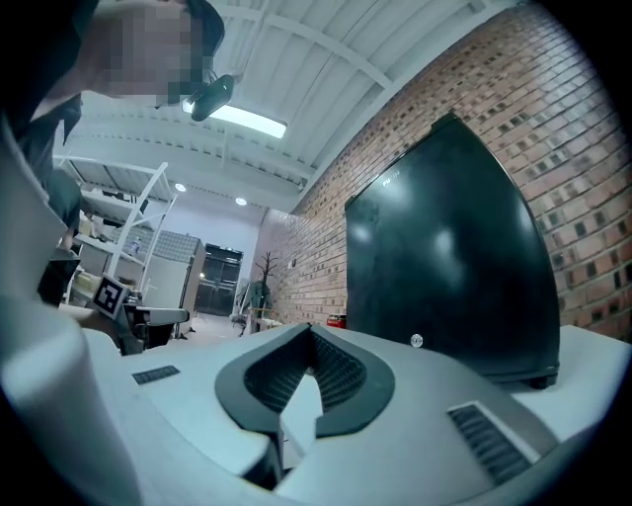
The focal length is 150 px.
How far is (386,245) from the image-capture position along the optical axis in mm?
300

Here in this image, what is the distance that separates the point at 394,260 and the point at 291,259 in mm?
1736

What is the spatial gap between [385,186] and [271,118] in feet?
5.083

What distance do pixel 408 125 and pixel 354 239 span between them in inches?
38.43

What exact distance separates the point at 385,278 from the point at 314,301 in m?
1.017

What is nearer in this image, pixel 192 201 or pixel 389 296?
pixel 389 296

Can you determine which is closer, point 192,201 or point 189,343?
point 189,343

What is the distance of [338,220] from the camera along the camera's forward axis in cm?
119.7

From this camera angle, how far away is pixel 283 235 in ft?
8.508

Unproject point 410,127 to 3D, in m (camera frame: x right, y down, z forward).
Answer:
(0.601, -0.779, 0.686)

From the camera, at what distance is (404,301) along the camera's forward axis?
0.235 m

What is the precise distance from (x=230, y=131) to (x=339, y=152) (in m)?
1.486

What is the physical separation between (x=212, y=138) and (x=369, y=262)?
243.8 cm

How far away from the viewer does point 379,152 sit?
2.999 feet

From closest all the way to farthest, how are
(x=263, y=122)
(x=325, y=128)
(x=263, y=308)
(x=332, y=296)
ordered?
(x=332, y=296)
(x=263, y=122)
(x=325, y=128)
(x=263, y=308)

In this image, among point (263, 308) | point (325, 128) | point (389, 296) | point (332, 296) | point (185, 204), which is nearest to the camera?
point (389, 296)

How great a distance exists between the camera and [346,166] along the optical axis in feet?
4.208

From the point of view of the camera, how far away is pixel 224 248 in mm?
5014

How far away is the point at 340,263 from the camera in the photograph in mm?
1056

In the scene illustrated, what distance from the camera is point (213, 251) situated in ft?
16.988

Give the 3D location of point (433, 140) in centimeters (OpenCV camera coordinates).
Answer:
(24.0, -22.5, 21.4)

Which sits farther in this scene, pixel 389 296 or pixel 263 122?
pixel 263 122

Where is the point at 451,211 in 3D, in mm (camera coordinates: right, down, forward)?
(218, -62, 185)
